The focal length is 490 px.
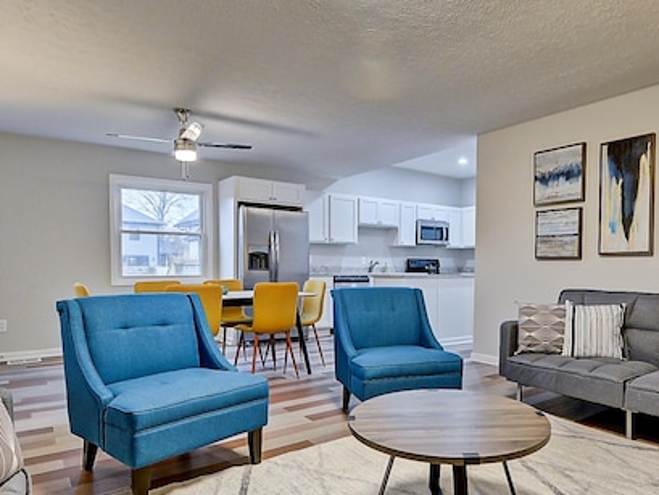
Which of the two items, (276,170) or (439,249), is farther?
(439,249)

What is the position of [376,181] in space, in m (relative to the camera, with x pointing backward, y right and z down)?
(-7.97, 0.78, -1.06)

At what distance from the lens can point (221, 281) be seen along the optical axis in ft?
18.7

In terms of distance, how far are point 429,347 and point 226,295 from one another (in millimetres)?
1986

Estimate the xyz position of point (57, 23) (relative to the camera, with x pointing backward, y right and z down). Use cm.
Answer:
(-306, -153, -127)

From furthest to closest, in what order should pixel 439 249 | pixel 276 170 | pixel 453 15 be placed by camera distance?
pixel 439 249 → pixel 276 170 → pixel 453 15

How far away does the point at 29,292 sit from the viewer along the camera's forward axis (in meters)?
5.76

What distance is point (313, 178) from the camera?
7595 millimetres

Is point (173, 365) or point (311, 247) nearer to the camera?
point (173, 365)

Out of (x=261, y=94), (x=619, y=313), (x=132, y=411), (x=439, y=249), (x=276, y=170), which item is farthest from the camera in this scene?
(x=439, y=249)

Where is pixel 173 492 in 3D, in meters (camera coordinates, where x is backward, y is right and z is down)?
(-2.29, -0.71, 1.13)

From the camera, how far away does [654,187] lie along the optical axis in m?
3.61

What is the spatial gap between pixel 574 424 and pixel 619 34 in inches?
96.9

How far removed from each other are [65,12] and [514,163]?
3.77 m

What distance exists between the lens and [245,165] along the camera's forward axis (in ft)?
23.1

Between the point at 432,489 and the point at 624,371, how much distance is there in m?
1.66

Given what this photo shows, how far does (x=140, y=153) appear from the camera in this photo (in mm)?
6369

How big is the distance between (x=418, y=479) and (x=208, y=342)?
1.41 m

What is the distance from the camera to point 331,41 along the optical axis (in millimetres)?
3145

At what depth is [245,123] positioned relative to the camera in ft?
16.6

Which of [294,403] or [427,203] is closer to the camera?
[294,403]

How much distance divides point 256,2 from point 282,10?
0.15 m

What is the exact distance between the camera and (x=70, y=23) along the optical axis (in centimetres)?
305
